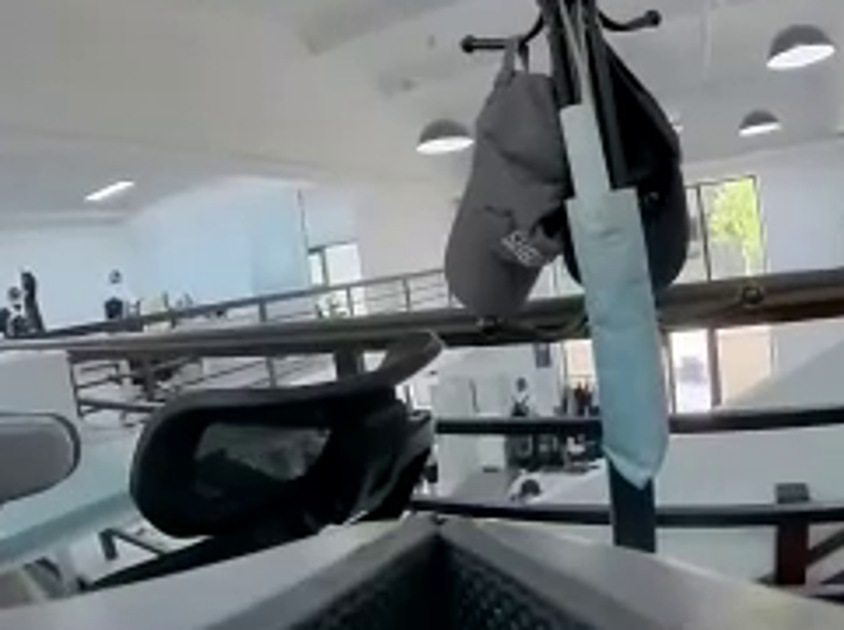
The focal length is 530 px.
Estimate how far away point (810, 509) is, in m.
0.801
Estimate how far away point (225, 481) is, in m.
0.436
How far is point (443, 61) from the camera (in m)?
5.523
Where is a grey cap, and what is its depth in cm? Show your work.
Position in the image: (506, 232)
Opposite edges: (488, 312), (545, 77)
Span in the image = √((545 − 488)² + (312 − 77)²) = 242 px
Physical span ≈ 26.4 cm
Distance from the camera = focal length × physical span / span in the image = 530 × 26.4 / 242 = 57.8 cm
